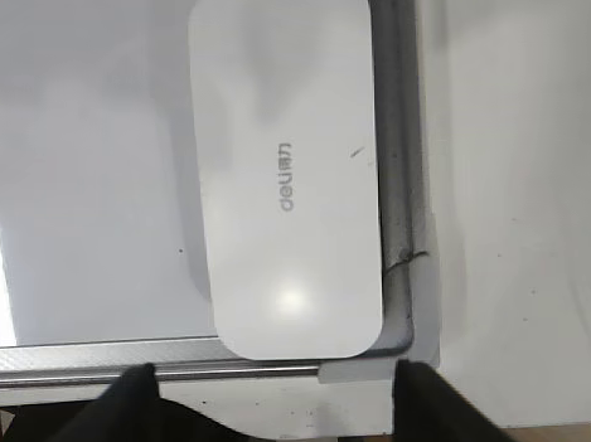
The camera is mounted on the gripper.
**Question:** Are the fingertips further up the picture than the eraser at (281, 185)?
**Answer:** no

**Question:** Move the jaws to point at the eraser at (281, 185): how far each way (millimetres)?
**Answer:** 5 mm right, 14 mm up

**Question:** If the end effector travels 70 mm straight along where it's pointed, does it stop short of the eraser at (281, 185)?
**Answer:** yes

